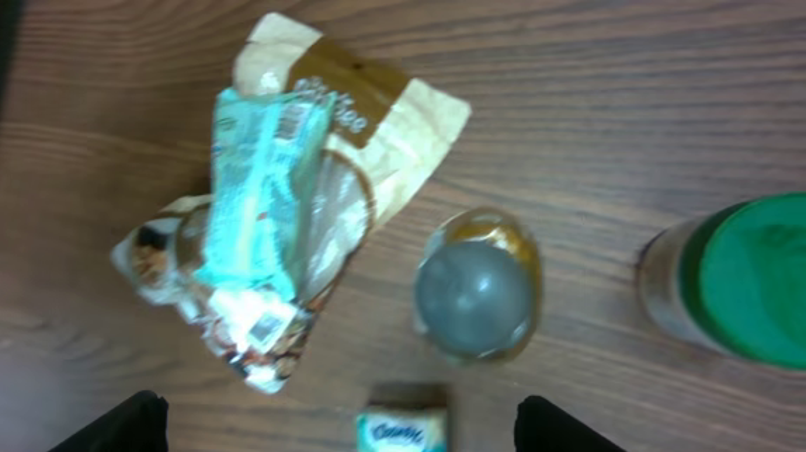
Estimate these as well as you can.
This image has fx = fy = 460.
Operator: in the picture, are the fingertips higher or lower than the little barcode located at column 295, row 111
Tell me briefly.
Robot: The fingertips are lower in the picture.
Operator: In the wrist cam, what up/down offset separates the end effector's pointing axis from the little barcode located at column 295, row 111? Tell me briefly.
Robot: Jog 3 cm up.
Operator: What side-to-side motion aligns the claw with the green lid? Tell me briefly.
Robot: 15 cm right, more or less.
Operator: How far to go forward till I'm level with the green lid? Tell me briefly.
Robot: Approx. 8 cm.
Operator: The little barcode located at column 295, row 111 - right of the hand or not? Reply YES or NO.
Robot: NO
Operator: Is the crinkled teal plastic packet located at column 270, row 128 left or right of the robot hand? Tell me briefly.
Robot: For the crinkled teal plastic packet located at column 270, row 128, it's left.
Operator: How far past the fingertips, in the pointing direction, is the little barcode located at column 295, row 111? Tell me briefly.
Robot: Roughly 20 cm.
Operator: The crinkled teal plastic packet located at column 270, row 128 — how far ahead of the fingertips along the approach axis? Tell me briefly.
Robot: The crinkled teal plastic packet located at column 270, row 128: 20 cm.
